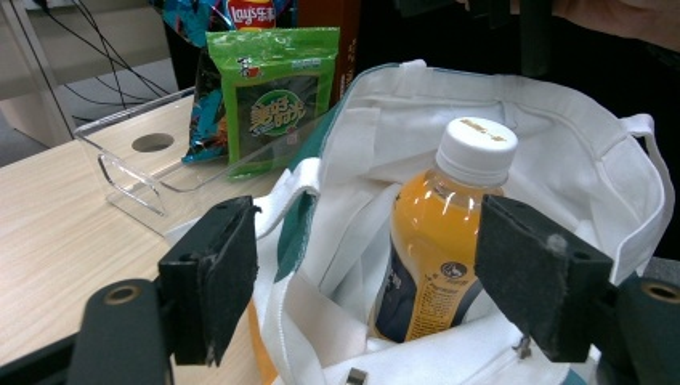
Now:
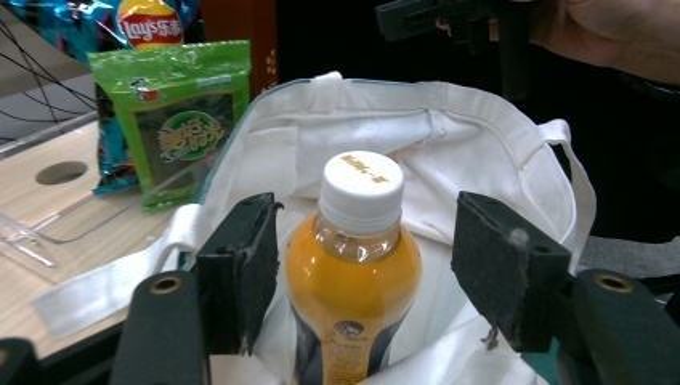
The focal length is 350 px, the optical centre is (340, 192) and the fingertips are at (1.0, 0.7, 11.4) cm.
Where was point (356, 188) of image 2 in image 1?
[478, 143]
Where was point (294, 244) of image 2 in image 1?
[403, 195]
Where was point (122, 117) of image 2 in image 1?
[227, 91]
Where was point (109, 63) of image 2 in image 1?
[222, 41]
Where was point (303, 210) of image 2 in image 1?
[370, 191]
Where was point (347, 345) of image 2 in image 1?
[444, 289]
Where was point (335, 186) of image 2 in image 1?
[459, 140]
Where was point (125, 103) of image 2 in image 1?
[231, 78]
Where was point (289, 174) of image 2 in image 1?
[368, 152]
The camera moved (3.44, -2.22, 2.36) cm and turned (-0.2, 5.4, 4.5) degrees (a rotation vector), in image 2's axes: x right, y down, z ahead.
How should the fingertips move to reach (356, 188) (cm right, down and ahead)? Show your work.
Same point in image 1: (478, 143)
Lens distortion: small
Without the rotation = (478, 143) rotated by (0.2, -5.4, -4.5) degrees = (437, 134)
Parallax in x = 437 - 356 = 81 px
Pixels from centre = 437 - 340 = 97 px
Depth = (focal length * move right - pixels from centre * move ahead) / parallax = (350 * 3.44 - 97 * 2.36) / 81 = (1204 - 228.92) / 81 = 975.08 / 81 = 12.0 cm
Right of the camera = (x - centre x) * depth / focal length = (356 - 340) * 12.0 / 350 = 0.5 cm
Down from the camera = (y - centre y) * depth / focal length = (188 - 192) * 12.0 / 350 = -0.1 cm
Offset = (right, down, depth) - fingertips = (0.5, -0.1, 12.0) - (1.0, 0.7, 11.4) = (-0.5, -0.8, 0.6) cm
Would closing now pinch that exact spot? maybe
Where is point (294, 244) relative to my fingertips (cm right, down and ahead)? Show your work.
Same point in image 1: (403, 195)
Lens distortion: small
Without the rotation = (403, 195) rotated by (0.2, -5.4, -4.5) degrees = (369, 190)
Parallax in x = 369 - 294 = 75 px
Pixels from centre = 369 - 340 = 29 px
Depth = (focal length * move right - pixels from centre * move ahead) / parallax = (350 * 3.44 - 29 * 2.36) / 75 = (1204 - 68.44) / 75 = 1135.56 / 75 = 15.1 cm
Right of the camera = (x - centre x) * depth / focal length = (294 - 340) * 15.1 / 350 = -2.0 cm
Down from the camera = (y - centre y) * depth / focal length = (244 - 192) * 15.1 / 350 = 2.2 cm
Offset = (right, down, depth) - fingertips = (-2.0, 2.2, 15.1) - (1.0, 0.7, 11.4) = (-3.0, 1.5, 3.7) cm
Would closing now pinch that exact spot? no
